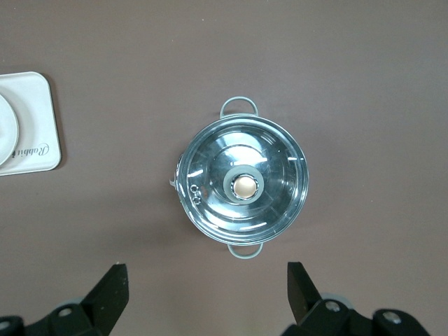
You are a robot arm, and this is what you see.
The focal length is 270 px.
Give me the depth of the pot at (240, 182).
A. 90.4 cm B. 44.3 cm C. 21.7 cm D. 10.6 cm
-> B. 44.3 cm
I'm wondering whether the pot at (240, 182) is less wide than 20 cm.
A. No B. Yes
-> A. No
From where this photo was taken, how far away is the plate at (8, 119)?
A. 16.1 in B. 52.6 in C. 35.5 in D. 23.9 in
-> D. 23.9 in
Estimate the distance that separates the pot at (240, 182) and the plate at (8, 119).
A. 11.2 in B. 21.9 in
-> B. 21.9 in
